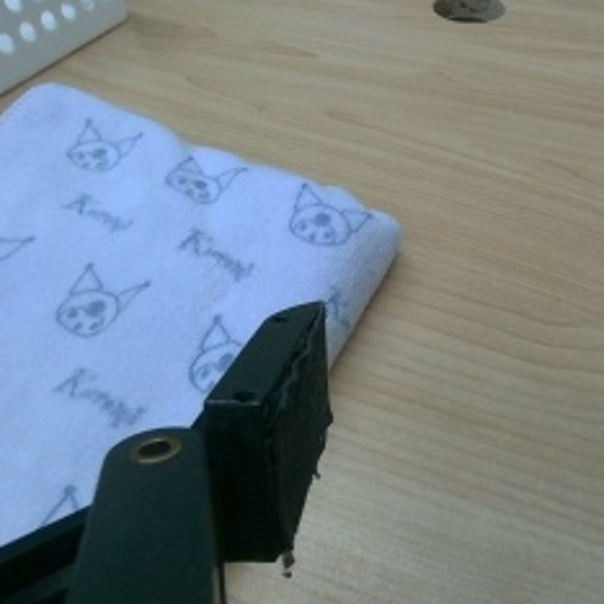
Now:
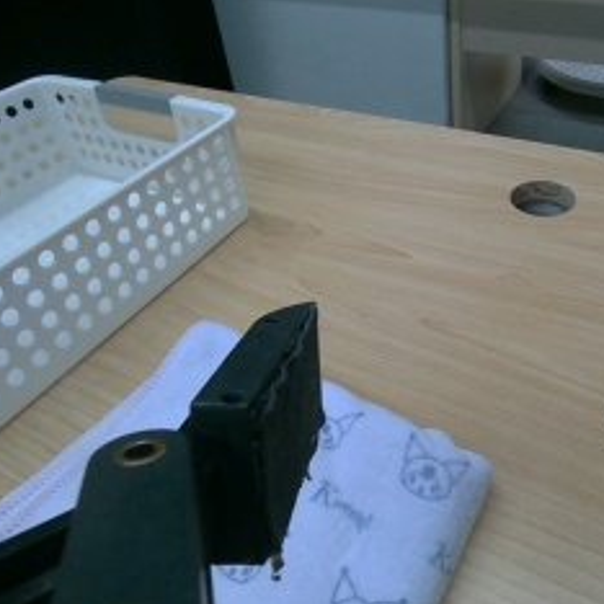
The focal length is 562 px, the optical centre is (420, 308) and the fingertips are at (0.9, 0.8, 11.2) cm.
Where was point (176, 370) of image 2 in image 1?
[12, 131]
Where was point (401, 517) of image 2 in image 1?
[287, 263]
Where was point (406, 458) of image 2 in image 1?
[296, 207]
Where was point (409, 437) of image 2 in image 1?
[300, 187]
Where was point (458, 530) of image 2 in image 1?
[356, 280]
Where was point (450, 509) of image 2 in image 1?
[347, 256]
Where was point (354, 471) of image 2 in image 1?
[234, 221]
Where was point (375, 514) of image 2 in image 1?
[256, 263]
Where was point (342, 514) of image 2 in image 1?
[215, 263]
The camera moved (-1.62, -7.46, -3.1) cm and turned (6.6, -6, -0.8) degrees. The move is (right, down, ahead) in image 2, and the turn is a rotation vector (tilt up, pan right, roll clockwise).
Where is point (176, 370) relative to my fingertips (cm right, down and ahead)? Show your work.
Same point in image 1: (12, 131)
Lens distortion: small
With the camera's turn undone = (12, 131) rotated by (-6.6, 6, 0.8) degrees = (107, 204)
Disparity in y = 204 - 370 = -166 px
Pixels from centre = 204 - 308 = -104 px
Depth = (focal length * move down - pixels from centre * move ahead) / disparity = (562 * (-7.46) - (-104) * (-3.1)) / (-166) = (-4192.52 - 322.4) / (-166) = -4514.92 / (-166) = 27.2 cm
Right of the camera = (x - centre x) * depth / focal length = (176 - 420) * 27.2 / 562 = -11.8 cm
Down from the camera = (y - centre y) * depth / focal length = (370 - 308) * 27.2 / 562 = 3.0 cm
Offset = (right, down, depth) - fingertips = (-11.8, 3.0, 27.2) - (0.9, 0.8, 11.2) = (-12.7, 2.2, 16.0) cm
Between the fingers? no
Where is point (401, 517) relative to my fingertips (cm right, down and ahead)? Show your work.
Same point in image 1: (287, 263)
Lens distortion: small
With the camera's turn undone = (287, 263) rotated by (-6.6, 6, 0.8) degrees = (348, 327)
Disparity in y = 327 - 517 = -190 px
Pixels from centre = 327 - 308 = 19 px
Depth = (focal length * move down - pixels from centre * move ahead) / disparity = (562 * (-7.46) - 19 * (-3.1)) / (-190) = (-4192.52 - (-58.9)) / (-190) = -4133.62 / (-190) = 21.8 cm
Right of the camera = (x - centre x) * depth / focal length = (401 - 420) * 21.8 / 562 = -0.7 cm
Down from the camera = (y - centre y) * depth / focal length = (517 - 308) * 21.8 / 562 = 8.1 cm
Offset = (right, down, depth) - fingertips = (-0.7, 8.1, 21.8) - (0.9, 0.8, 11.2) = (-1.6, 7.3, 10.6) cm
Between the fingers? no
